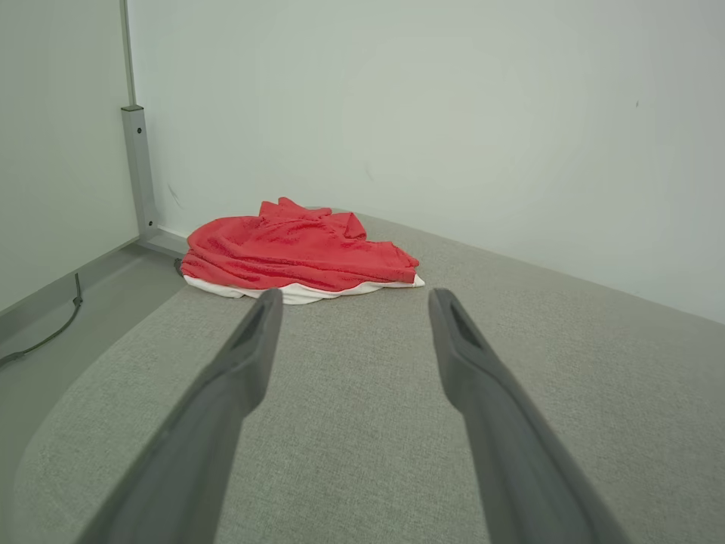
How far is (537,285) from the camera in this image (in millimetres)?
466

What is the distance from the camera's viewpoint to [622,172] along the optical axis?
59.3 cm

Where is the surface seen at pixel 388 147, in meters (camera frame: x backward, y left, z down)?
(-0.669, -0.046, -0.227)

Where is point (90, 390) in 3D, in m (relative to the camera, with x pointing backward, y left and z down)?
(-0.270, 0.207, 0.090)

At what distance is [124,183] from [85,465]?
2.299ft

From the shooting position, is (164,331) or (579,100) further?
(579,100)

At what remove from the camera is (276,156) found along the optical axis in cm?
73.2

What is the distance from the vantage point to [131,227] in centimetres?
81.6

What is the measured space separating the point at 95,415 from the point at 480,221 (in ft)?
2.063

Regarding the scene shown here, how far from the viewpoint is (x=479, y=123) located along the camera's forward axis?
24.14 inches

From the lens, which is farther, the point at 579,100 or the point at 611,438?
the point at 579,100

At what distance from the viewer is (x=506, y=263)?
0.505 m

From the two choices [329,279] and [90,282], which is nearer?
[329,279]

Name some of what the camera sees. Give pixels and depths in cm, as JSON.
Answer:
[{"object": "garment", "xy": [295, 251], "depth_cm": 40.1}]

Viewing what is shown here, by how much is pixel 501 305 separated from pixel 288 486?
0.920 ft

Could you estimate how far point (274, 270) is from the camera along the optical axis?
36.2cm

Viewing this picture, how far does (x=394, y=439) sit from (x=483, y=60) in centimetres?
56.9

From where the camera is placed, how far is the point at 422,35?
574 mm
